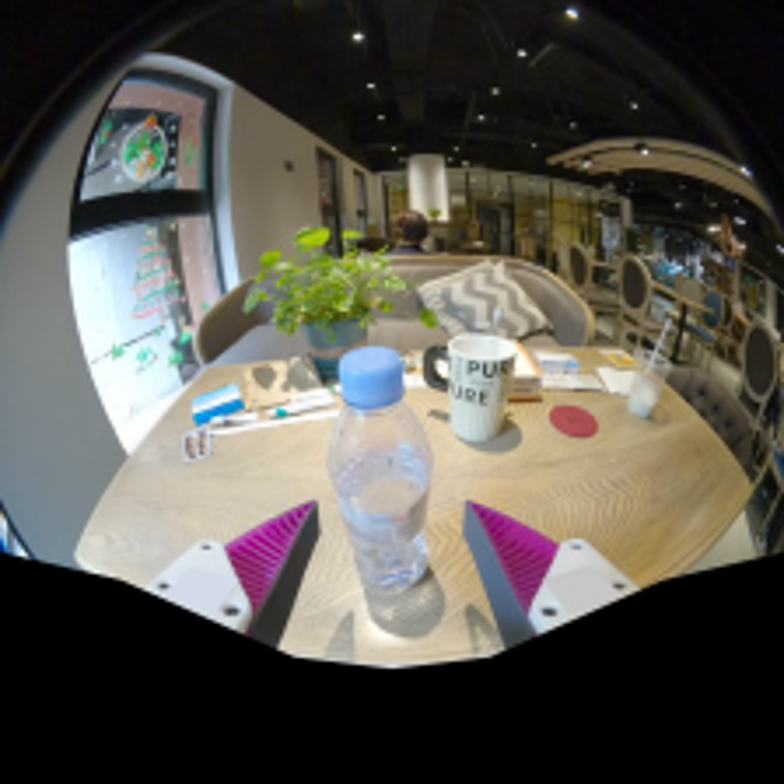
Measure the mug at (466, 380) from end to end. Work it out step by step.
True size ~ 13.8 cm
Edges: (460, 435), (472, 338)
Size in pixels = sqrt((472 - 460)**2 + (435 - 338)**2) = 98 px
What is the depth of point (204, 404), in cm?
48.3
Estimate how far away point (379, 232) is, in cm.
558.9
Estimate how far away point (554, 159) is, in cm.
383.4
